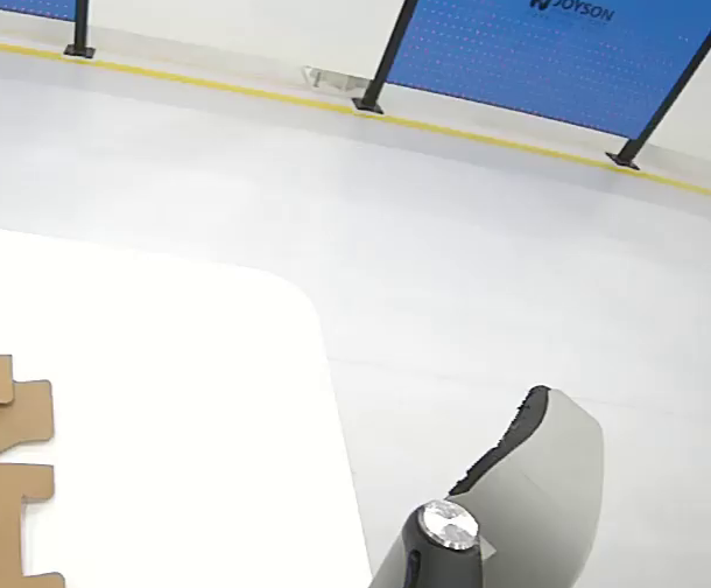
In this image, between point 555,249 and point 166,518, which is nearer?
point 166,518

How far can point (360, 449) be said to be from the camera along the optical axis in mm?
1300

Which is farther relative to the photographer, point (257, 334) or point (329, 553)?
point (257, 334)

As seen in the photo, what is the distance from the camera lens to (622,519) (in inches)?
56.51

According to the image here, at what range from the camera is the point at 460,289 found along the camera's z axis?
1950mm

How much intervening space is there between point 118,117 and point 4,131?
0.46 m

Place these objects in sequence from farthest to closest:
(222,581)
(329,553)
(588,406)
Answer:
(588,406)
(329,553)
(222,581)

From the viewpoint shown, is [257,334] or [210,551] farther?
[257,334]

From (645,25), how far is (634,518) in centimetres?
240.1

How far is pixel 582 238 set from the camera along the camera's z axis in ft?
8.35

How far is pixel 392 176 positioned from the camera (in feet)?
8.06

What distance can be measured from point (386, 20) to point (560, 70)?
89.2 cm

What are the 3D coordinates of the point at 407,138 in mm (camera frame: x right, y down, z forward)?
(204, -696, 2837)

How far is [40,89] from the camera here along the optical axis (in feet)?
6.92

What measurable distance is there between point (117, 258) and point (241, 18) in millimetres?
2481

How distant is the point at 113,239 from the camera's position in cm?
155.0

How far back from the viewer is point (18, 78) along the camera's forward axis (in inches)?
83.79

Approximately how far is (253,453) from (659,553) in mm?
1389

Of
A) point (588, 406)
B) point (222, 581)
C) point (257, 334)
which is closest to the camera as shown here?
point (222, 581)

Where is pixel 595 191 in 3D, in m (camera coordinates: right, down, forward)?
(1.046, -0.442, 2.995)

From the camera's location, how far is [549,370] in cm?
178.0

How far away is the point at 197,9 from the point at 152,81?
0.36m

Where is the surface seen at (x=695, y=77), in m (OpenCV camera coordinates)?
(1.566, -1.003, 3.227)
